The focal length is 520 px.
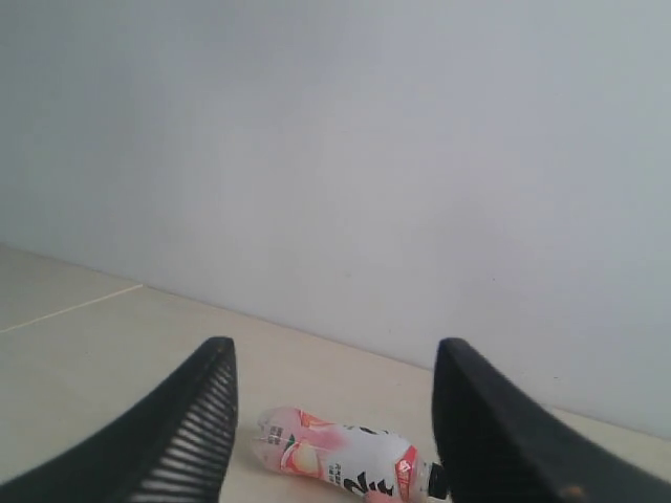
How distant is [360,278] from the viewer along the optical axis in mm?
832

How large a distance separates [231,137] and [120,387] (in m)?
0.429

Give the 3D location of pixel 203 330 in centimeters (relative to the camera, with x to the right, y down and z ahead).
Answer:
(-22.9, 17.5, 91.3)

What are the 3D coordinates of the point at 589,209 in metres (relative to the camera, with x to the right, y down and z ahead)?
(0.316, -0.027, 0.643)

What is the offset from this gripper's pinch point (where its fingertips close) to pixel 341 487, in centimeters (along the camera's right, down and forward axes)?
(0.6, 24.0, 43.4)

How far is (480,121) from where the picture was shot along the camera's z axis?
2.235ft

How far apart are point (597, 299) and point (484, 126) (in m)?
0.263

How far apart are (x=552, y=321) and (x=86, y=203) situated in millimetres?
948

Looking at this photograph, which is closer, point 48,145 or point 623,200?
point 623,200

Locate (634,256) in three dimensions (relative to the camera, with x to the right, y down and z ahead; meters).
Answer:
(0.364, 0.030, 0.630)

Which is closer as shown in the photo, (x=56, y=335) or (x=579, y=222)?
(x=579, y=222)

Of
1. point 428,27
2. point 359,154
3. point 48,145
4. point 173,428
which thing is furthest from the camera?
point 48,145

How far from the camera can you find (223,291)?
99.3 centimetres

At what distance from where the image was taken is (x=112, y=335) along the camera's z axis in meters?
0.883

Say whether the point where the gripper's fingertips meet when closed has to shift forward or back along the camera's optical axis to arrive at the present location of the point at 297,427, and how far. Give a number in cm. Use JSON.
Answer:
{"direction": "forward", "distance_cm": 43.5}

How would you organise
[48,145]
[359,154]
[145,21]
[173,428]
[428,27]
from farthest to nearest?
1. [48,145]
2. [145,21]
3. [359,154]
4. [428,27]
5. [173,428]

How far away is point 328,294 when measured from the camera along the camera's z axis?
872mm

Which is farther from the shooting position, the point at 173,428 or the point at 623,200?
the point at 623,200

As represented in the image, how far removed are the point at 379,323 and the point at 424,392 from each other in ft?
0.446

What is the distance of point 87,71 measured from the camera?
1.009 metres

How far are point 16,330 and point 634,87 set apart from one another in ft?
3.248

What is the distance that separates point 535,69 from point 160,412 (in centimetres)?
65.5

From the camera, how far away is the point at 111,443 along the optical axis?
0.074 m

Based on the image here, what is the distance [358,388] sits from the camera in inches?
29.48

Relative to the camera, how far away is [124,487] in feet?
0.206

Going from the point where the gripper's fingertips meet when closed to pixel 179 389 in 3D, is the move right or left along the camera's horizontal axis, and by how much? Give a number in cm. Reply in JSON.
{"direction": "left", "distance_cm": 2.8}

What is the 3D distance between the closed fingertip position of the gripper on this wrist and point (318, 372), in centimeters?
69.2
